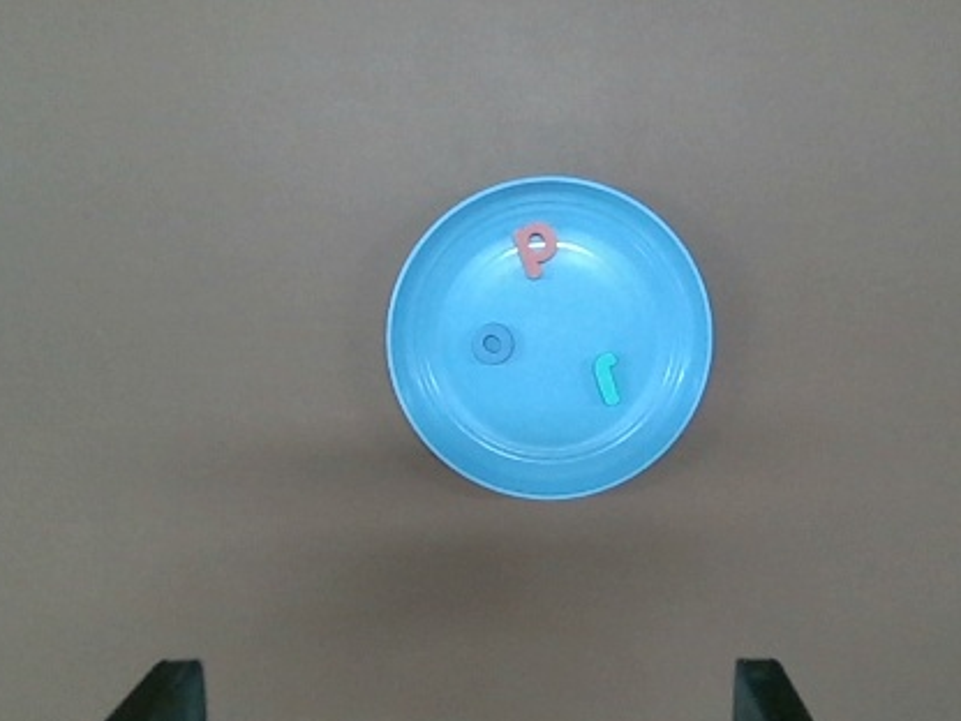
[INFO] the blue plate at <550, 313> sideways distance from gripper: Right 0.9 in
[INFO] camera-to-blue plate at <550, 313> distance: 22.0 in
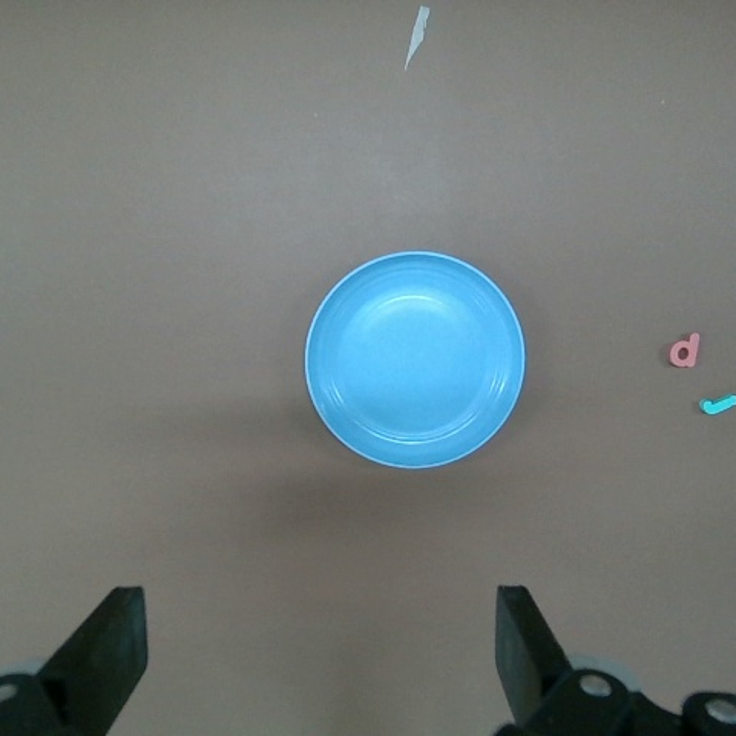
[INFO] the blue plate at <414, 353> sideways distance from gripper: Right 2.4 in
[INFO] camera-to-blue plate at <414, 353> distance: 21.7 in
